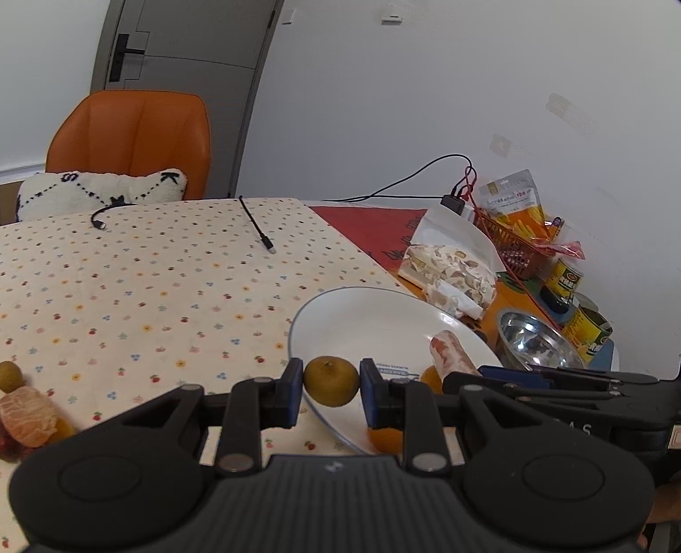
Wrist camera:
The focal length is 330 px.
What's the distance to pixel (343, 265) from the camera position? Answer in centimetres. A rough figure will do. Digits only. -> 45
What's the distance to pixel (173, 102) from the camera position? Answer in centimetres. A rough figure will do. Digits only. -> 71
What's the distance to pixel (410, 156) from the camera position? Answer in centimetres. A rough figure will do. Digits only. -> 98
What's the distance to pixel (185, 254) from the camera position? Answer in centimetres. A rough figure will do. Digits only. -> 36
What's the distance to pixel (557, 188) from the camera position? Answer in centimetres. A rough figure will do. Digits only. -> 67
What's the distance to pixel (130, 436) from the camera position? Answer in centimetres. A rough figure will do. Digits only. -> 6
